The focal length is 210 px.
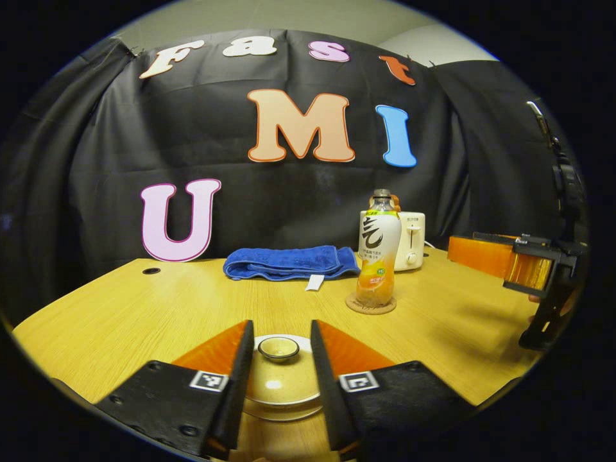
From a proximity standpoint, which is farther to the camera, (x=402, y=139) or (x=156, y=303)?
(x=402, y=139)

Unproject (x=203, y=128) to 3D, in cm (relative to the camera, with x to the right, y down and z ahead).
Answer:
(-32.9, -38.5, 52.8)

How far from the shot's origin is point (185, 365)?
0.069 meters

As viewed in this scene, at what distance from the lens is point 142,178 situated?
1.646 feet

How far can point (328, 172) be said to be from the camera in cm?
60.4

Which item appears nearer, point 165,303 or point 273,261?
point 165,303

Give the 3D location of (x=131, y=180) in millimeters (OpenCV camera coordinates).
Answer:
(-590, -203, 487)

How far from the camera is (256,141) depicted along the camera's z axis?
0.561 meters

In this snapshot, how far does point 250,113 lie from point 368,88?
45.6 centimetres

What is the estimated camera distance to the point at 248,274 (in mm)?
435

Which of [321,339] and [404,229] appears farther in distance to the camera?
[404,229]

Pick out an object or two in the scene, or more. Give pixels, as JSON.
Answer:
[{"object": "teacup lid", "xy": [279, 382]}]

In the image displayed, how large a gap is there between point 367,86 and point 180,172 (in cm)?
76.2

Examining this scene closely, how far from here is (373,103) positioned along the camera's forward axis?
58.1 cm

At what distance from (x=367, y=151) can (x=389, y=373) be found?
26.38 inches

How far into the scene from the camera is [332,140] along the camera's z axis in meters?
0.591

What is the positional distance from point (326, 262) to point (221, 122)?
0.583 metres

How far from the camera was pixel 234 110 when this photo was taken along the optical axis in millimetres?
535
